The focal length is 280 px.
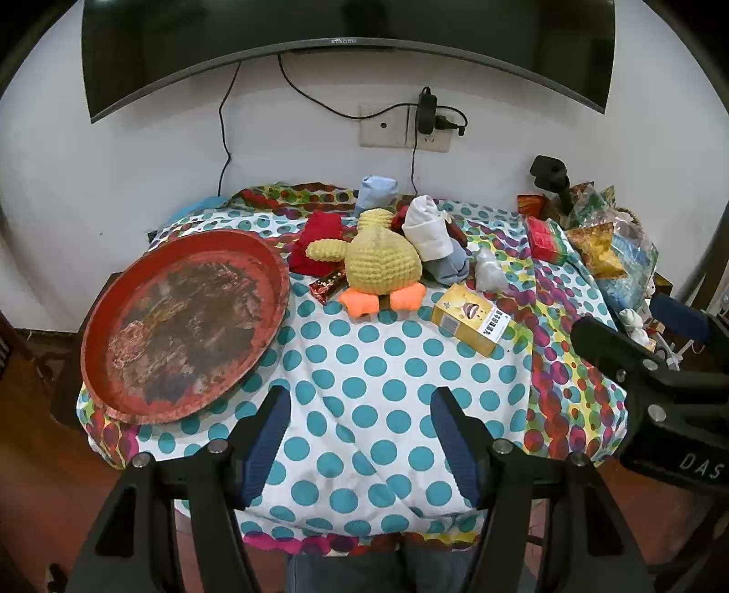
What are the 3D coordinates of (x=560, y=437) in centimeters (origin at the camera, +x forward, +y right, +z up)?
(22.3, 21.7, -13.3)

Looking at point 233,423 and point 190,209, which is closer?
point 233,423

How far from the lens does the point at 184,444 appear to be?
22.0 cm

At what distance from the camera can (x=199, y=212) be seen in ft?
1.51

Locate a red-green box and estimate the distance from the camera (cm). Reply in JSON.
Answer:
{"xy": [545, 240], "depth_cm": 42.0}

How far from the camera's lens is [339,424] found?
239 mm

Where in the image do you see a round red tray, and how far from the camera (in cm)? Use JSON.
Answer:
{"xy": [137, 402], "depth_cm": 23.9}

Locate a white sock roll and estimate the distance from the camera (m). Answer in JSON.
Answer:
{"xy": [426, 231], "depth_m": 0.316}

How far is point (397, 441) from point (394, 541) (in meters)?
0.14

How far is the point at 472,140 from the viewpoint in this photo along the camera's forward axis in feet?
1.41

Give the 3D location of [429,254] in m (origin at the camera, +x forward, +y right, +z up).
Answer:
(0.329, 0.085, 0.073)

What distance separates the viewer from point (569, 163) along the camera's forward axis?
16.70 inches

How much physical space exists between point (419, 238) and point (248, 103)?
39.4 centimetres

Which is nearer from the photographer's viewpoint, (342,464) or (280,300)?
(342,464)

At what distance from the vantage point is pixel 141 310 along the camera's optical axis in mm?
332

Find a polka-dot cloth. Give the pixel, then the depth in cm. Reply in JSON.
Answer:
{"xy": [365, 388], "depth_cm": 27.4}

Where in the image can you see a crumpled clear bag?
(490,272)

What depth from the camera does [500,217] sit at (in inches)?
20.11

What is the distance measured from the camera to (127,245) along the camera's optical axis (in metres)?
0.56

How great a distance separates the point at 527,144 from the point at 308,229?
18.62 inches

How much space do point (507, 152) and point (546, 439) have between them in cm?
51.5

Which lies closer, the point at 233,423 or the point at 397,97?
the point at 233,423

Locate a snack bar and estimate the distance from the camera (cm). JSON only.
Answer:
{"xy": [326, 285], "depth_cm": 34.2}
